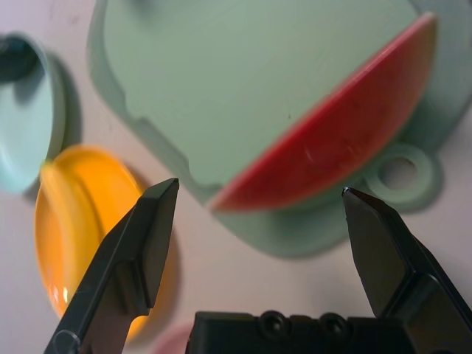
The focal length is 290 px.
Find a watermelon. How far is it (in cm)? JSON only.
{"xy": [332, 147], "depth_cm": 13.8}
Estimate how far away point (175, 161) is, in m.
0.268
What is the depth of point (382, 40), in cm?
17.3
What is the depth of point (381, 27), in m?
0.173
